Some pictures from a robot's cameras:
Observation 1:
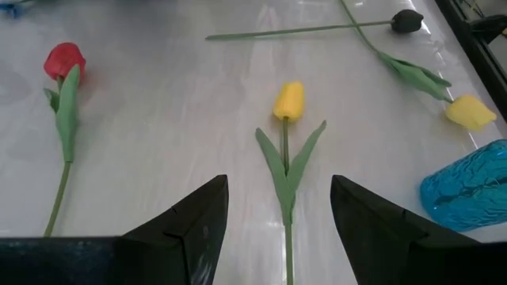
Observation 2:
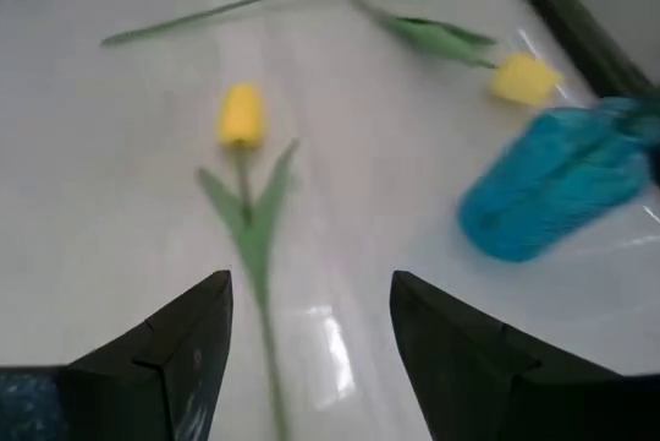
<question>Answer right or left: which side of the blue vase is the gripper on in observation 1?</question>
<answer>left</answer>
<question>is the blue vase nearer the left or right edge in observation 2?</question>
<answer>right</answer>
